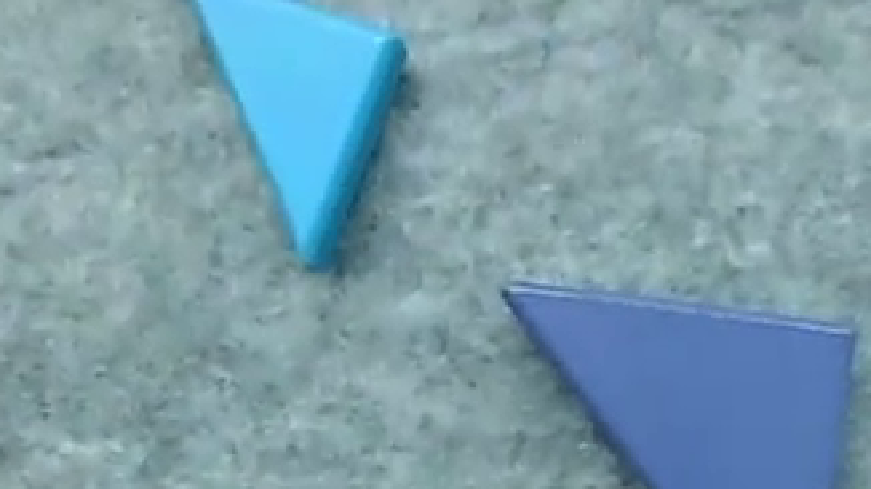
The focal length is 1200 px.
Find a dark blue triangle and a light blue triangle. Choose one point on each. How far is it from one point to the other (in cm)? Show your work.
Dark blue triangle: pixel (720, 404), depth ~ 15.6 cm
Light blue triangle: pixel (311, 70), depth ~ 16.5 cm
Offset across the image ~ 7.1 cm
Depth offset = 16.5 - 15.6 = 0.9 cm
Straight-line distance = sqrt(offset across the image**2 + depth offset**2) = sqrt(7.1**2 + 0.9**2) = 7.2 cm
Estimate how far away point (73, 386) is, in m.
0.175
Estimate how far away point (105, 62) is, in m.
0.179
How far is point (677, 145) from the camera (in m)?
0.169
